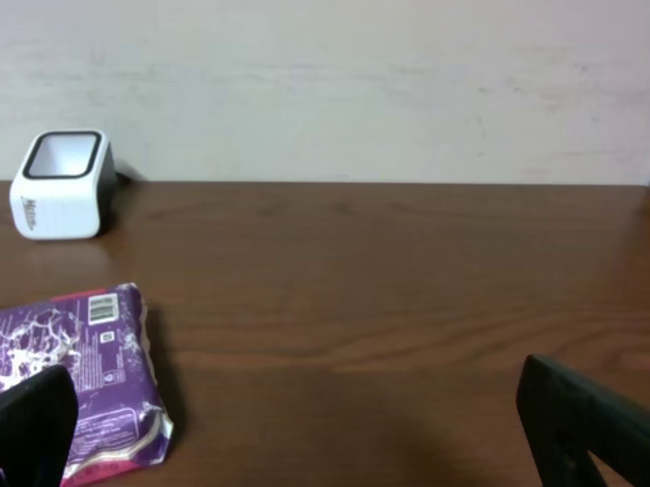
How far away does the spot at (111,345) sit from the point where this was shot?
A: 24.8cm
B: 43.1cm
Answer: A: 24.8cm
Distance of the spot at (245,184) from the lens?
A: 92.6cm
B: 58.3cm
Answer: B: 58.3cm
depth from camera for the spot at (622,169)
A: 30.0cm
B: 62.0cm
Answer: B: 62.0cm
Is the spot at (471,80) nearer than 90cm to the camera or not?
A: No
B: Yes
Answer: B: Yes
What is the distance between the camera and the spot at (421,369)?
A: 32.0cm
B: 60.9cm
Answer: A: 32.0cm
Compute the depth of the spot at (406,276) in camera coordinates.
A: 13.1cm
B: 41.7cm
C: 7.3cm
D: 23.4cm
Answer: B: 41.7cm
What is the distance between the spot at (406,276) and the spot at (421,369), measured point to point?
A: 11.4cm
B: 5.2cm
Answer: A: 11.4cm
